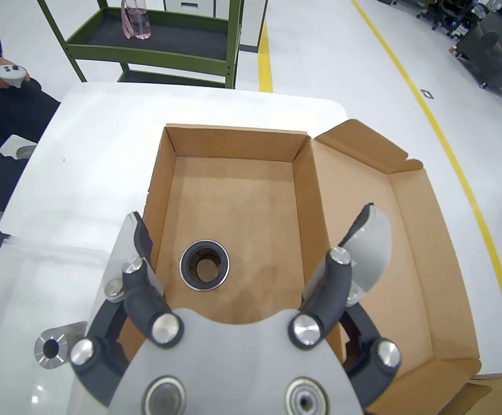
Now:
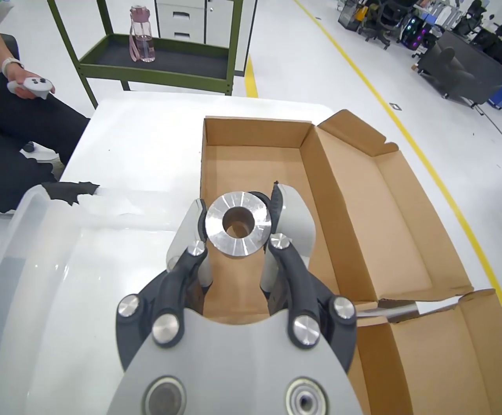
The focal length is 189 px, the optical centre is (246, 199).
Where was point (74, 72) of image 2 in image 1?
hidden
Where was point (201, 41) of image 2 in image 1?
[208, 13]
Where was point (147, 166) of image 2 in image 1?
[103, 181]
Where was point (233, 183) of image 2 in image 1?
[200, 207]
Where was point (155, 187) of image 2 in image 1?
[108, 209]
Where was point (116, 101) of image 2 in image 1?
[84, 95]
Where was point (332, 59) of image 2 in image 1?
[359, 34]
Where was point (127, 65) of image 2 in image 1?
[119, 43]
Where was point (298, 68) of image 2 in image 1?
[319, 43]
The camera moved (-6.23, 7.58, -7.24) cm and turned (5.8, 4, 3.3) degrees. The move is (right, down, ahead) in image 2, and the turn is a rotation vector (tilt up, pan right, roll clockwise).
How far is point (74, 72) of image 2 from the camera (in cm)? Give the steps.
Same point in image 1: hidden, so can't triangulate
Depth ≈ 137.8 cm
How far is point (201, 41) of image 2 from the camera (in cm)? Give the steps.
Same point in image 1: (208, 13)
Lens distortion: too large to triangulate
Depth ≈ 142.6 cm
